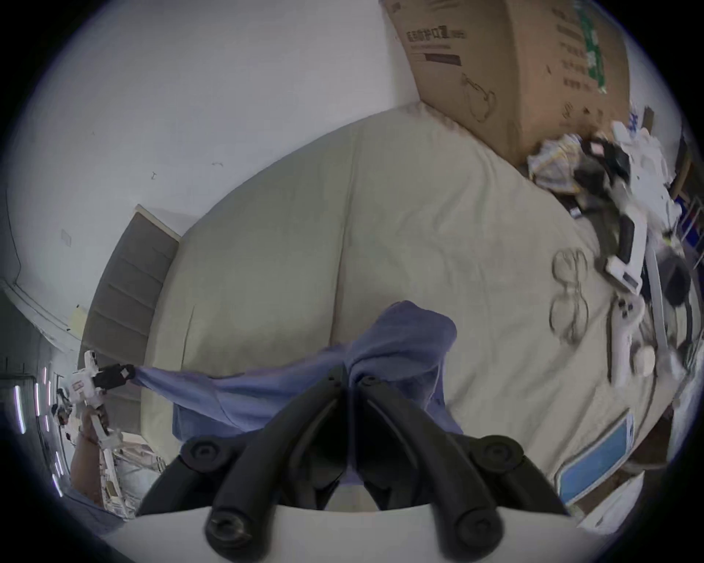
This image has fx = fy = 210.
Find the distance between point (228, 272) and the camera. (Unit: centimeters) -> 50.4 cm
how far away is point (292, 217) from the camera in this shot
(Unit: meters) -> 0.489 m
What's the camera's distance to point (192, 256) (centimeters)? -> 72.0 cm
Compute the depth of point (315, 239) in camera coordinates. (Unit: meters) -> 0.411 m
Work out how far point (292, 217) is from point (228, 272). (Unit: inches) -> 9.2 in
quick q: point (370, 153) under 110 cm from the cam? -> yes
